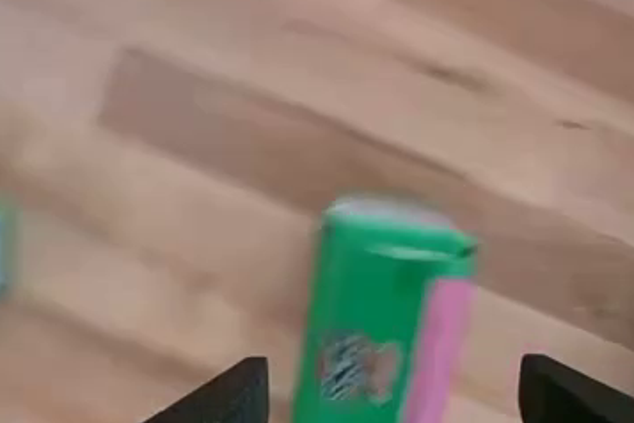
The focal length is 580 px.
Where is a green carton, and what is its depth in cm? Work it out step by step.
Location: (379, 345)
Edge pixels: (306, 332), (455, 356)
Size in the image = √((455 − 306)² + (356 − 332)²) = 151 px
True size ≈ 4.0 cm
Depth = focal length × true size ÷ size in the image = 580 × 4.0 ÷ 151 = 15.4 cm
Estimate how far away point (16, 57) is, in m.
0.257
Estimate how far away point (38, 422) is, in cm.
29.7
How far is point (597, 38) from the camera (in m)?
0.243
